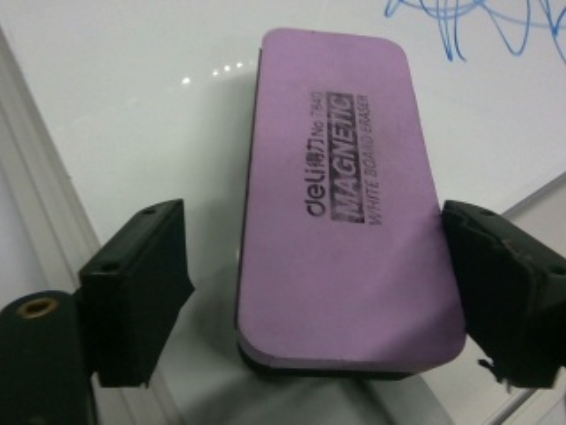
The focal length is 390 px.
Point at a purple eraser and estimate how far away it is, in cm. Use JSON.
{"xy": [349, 305], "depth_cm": 8.3}
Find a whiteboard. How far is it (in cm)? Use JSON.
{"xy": [138, 68], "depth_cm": 15.6}
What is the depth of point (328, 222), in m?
0.091
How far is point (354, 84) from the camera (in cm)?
12.2
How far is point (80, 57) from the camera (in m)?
0.155
